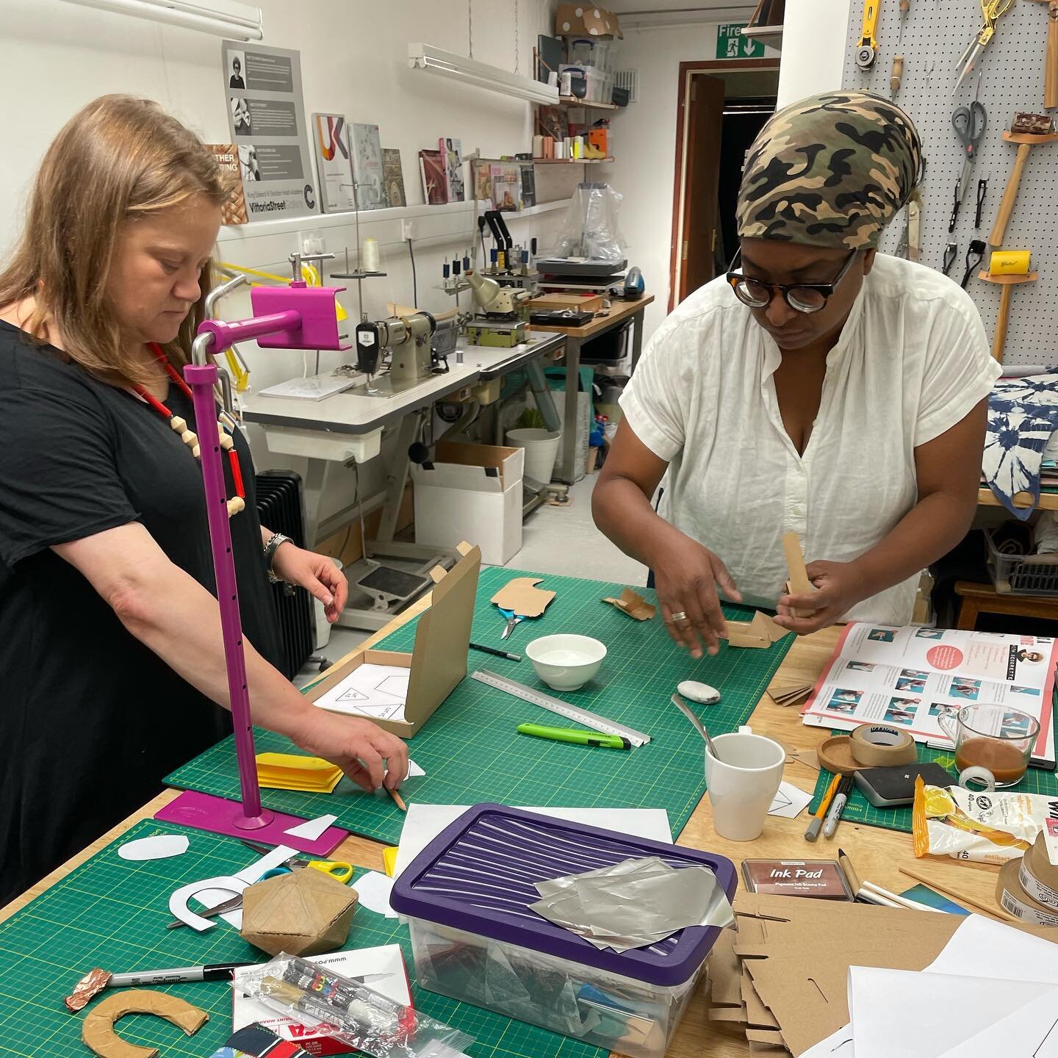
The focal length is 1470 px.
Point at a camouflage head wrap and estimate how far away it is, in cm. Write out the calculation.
Pixel: (829, 170)
Opposite edges: (738, 217), (914, 128)
Apparent span = sqrt((914 - 738)**2 + (217 - 128)**2) = 197 px
Real span ~ 20.8 cm
Depth = focal length * real span / apparent span = 1470 * 20.8 / 197 = 155.2 cm
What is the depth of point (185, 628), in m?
1.422
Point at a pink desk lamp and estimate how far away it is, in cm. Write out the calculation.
Pixel: (218, 336)
Opposite edges: (235, 835), (294, 255)
Apparent span = sqrt((294 - 235)**2 + (835 - 255)**2) = 583 px
Real span ~ 54.5 cm
Depth = focal length * real span / apparent span = 1470 * 54.5 / 583 = 137.4 cm
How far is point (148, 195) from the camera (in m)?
1.451
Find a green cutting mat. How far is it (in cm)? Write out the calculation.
Pixel: (524, 762)
Opposite edges: (170, 783), (774, 668)
Apparent span = sqrt((774 - 170)**2 + (783 - 668)**2) = 615 px
Real span ~ 66.6 cm
Depth = focal length * real span / apparent span = 1470 * 66.6 / 615 = 159.2 cm
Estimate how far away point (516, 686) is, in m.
1.703
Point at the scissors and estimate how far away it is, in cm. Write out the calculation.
Pixel: (275, 871)
Opposite edges: (167, 926), (343, 860)
Apparent span = sqrt((343 - 167)**2 + (926 - 860)**2) = 188 px
Real span ~ 17.7 cm
Depth = focal length * real span / apparent span = 1470 * 17.7 / 188 = 138.4 cm
